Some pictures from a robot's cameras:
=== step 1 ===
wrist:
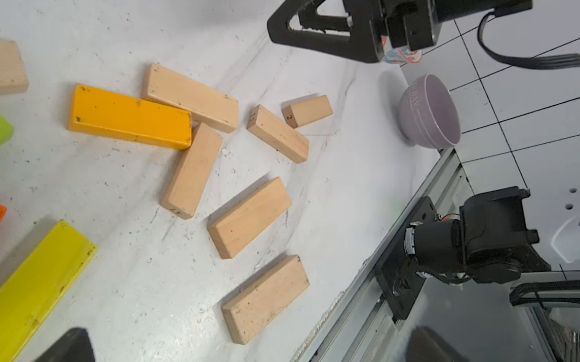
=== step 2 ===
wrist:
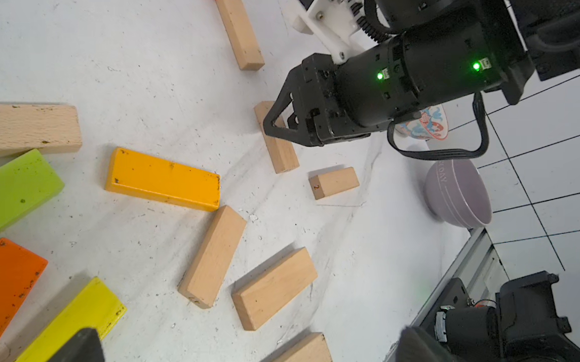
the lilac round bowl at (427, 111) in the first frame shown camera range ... 21 inches
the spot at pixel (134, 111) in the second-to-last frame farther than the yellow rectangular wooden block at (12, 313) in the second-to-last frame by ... 3 inches
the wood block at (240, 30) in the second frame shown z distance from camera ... 15 inches
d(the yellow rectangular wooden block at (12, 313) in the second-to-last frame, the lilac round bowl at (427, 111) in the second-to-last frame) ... 21 inches
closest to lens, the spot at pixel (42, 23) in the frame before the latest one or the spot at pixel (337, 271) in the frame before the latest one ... the spot at pixel (42, 23) in the frame before the latest one
